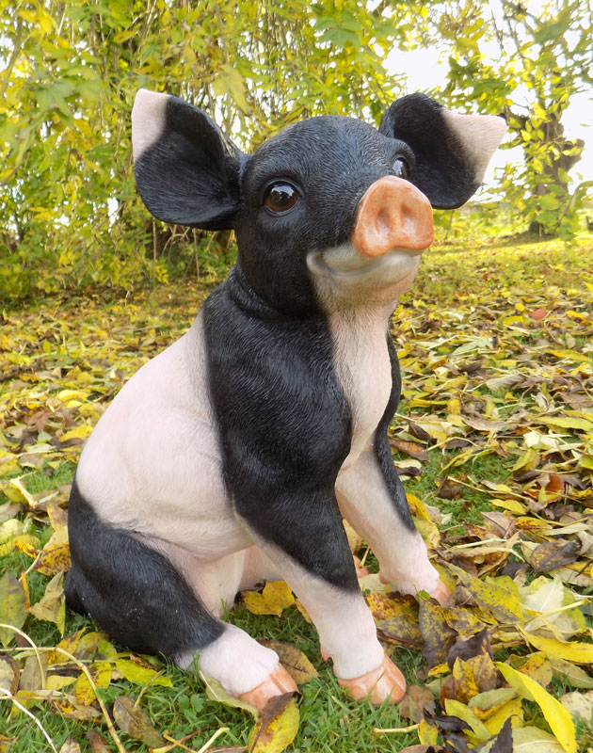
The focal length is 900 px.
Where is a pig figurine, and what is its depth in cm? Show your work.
Position in the image: (273, 391)
Edges: (207, 673), (339, 118)
Span in the image = √((339 − 207)² + (673 − 118)²) = 570 px
True span ≈ 41.0 cm
Distance from the camera = focal length × true span / span in the image = 900 × 41.0 / 570 = 64.7 cm
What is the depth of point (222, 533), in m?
0.674
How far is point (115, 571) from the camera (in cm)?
67.8
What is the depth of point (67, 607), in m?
0.786
